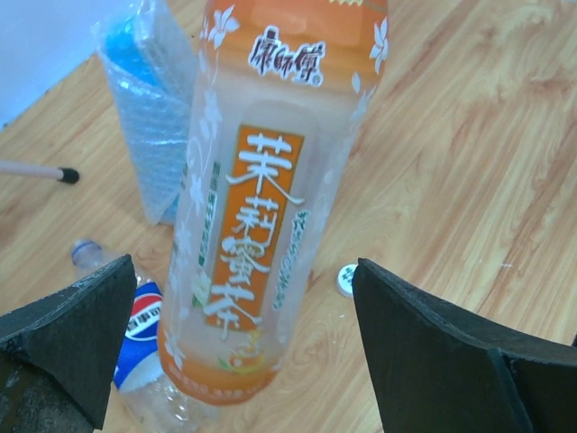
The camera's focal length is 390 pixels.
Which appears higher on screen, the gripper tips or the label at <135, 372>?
The gripper tips
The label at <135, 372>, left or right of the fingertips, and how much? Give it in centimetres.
Left 9.0 cm
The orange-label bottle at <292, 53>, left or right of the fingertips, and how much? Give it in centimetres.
Right 1.4 cm
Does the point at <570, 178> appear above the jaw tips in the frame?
Yes
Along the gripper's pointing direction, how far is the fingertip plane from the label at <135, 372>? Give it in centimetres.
2.2 cm
